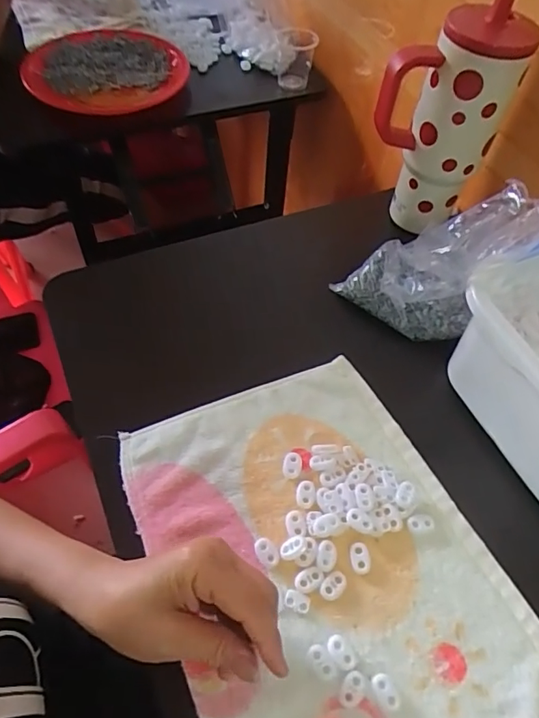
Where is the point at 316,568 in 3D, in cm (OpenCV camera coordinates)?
(3.5, 15.6, 37.1)

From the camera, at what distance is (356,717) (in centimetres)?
32.5

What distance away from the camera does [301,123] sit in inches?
35.46

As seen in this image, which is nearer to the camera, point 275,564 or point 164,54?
point 275,564

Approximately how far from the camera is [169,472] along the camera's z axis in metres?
0.412

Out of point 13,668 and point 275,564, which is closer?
point 13,668

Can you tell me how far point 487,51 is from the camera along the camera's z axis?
1.450 ft

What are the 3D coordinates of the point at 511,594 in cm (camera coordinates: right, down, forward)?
(18.1, 17.7, 37.5)

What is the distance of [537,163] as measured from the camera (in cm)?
57.7

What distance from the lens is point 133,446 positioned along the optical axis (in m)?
0.422

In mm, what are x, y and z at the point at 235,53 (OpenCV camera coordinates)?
(-57, -507, 830)

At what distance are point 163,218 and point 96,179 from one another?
0.162 meters

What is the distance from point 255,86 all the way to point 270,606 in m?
0.790

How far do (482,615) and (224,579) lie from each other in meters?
0.205

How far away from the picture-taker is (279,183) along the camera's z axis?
3.775 feet

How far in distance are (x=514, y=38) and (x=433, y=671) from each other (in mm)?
525

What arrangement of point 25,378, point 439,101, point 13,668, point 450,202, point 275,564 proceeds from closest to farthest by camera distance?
1. point 13,668
2. point 275,564
3. point 439,101
4. point 450,202
5. point 25,378

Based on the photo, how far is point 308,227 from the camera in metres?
0.577

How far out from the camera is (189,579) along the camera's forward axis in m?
0.290

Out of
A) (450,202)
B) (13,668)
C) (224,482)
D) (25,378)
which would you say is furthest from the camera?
(25,378)

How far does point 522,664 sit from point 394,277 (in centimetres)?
32.1

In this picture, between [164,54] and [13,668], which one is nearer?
[13,668]

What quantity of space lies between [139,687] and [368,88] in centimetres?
85.5
